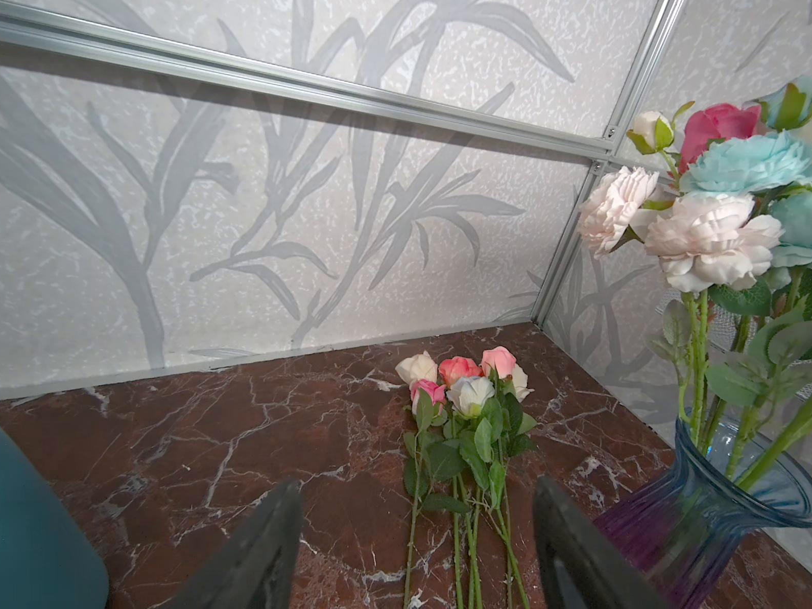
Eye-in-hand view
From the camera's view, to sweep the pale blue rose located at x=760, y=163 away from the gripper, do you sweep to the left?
no
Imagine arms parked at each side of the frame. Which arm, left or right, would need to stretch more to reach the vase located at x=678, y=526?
left
